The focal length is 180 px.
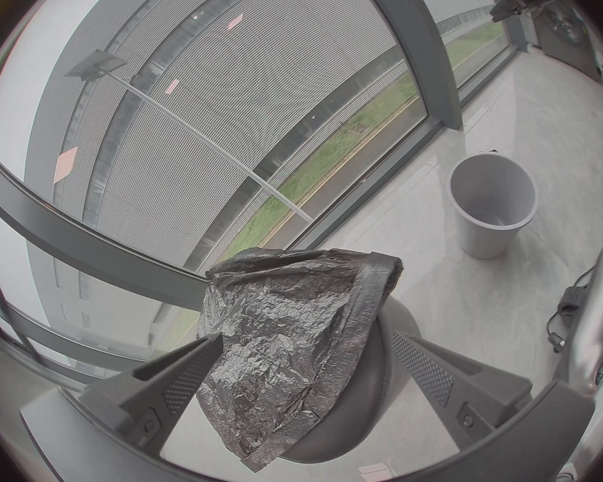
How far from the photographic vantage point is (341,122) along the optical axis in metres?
0.592

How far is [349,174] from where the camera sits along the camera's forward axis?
2.442 feet

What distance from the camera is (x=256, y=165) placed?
0.590 meters

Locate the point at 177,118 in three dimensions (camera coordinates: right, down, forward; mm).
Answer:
(-366, -360, 404)

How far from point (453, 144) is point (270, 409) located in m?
1.051

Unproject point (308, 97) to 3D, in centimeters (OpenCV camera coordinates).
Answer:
(2.0, -47.4, 50.1)

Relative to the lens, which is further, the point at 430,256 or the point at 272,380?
the point at 430,256

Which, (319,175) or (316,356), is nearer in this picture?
(316,356)

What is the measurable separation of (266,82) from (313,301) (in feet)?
2.001

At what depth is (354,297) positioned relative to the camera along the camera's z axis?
0.149m

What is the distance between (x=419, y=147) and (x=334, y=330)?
895 millimetres

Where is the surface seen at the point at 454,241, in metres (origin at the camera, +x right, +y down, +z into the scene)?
(0.506, -0.003, 0.482)

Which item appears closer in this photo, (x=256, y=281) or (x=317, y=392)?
(x=317, y=392)

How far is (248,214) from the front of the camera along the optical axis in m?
0.693

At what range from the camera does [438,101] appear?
0.534 m

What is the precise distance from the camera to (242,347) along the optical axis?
0.206 metres

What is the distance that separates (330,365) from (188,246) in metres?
0.728

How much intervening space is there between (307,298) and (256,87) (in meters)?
0.595

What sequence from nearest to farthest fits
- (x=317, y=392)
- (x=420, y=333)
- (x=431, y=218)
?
1. (x=317, y=392)
2. (x=420, y=333)
3. (x=431, y=218)

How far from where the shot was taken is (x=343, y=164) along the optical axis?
704mm

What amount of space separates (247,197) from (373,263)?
590mm

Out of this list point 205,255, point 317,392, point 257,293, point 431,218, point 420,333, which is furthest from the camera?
point 205,255

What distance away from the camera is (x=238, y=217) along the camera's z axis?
0.685 m
